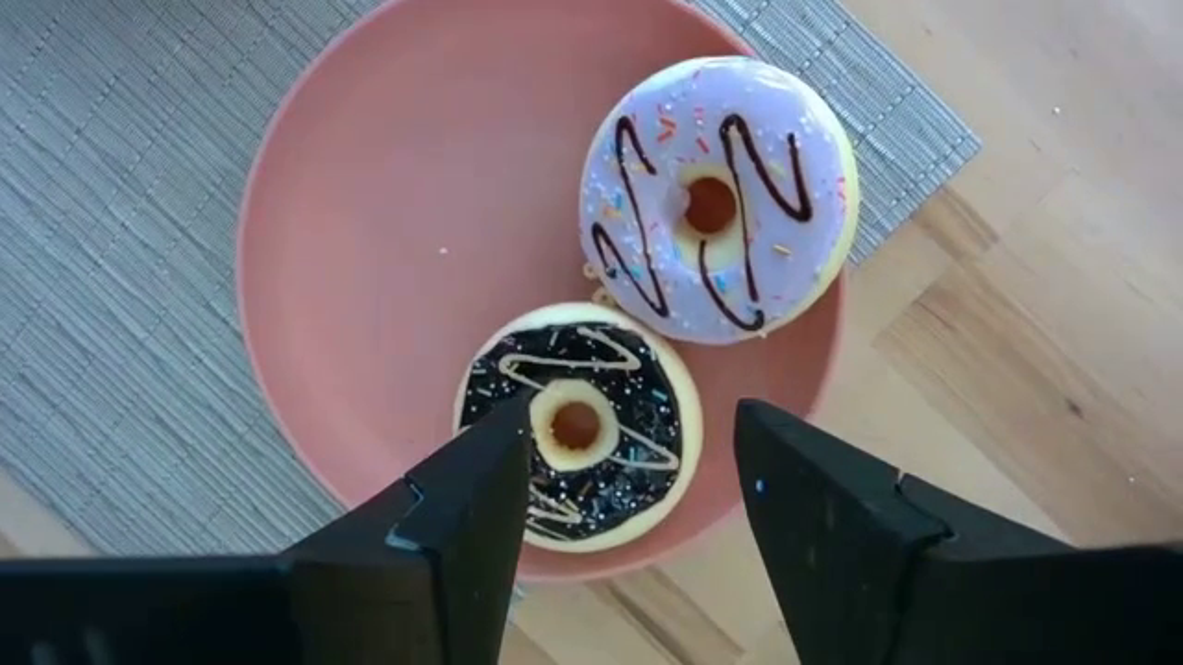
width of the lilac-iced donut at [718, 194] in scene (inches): 2.9
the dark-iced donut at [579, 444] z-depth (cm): 17.9
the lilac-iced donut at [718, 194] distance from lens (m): 0.165
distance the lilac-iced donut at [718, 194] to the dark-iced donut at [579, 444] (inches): 3.2
